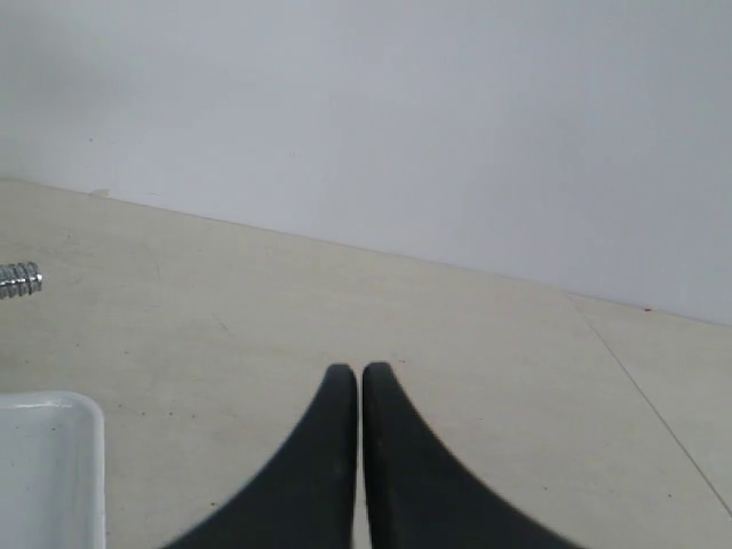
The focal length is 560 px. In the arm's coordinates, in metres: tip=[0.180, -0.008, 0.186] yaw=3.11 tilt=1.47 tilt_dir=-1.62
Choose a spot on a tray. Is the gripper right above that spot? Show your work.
Tray: at (46, 456)
Where the gripper would land: below the picture
Offset right in the picture: about -0.139 m
Offset up in the picture: about 0.155 m
Picture right, in the arm's axes = (cos(yaw), sin(yaw)) = (cos(3.11), sin(3.11)) = (-1.000, 0.032)
Picture up, in the arm's axes = (-sin(yaw), cos(yaw)) = (-0.032, -1.000)
Move = offset right * picture right + offset up * picture up = -0.139 * (-1.000, 0.032) + 0.155 * (-0.032, -1.000) = (0.134, -0.159) m
New position = tip + move = (0.180, -0.008) + (0.134, -0.159) = (0.314, -0.167) m
Length of the move = sqrt(0.134^2 + (-0.159)^2) = 0.208 m
Lined up (within 0.02 m)? 0.208 >= 0.02, so no
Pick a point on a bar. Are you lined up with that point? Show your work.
Bar: at (20, 279)
Where the gripper would land: below the picture
Offset right in the picture: about -0.207 m
Offset up in the picture: about 0.261 m
Picture right, in the arm's axes = (cos(yaw), sin(yaw)) = (cos(3.11), sin(3.11)) = (-1.000, 0.032)
Picture up, in the arm's axes = (-sin(yaw), cos(yaw)) = (-0.032, -1.000)
Move = offset right * picture right + offset up * picture up = -0.207 * (-1.000, 0.032) + 0.261 * (-0.032, -1.000) = (0.199, -0.268) m
New position = tip + move = (0.180, -0.008) + (0.199, -0.268) = (0.379, -0.276) m
Length of the move = sqrt(0.199^2 + (-0.268)^2) = 0.334 m
Lined up (within 0.02 m)? 0.334 >= 0.02, so no
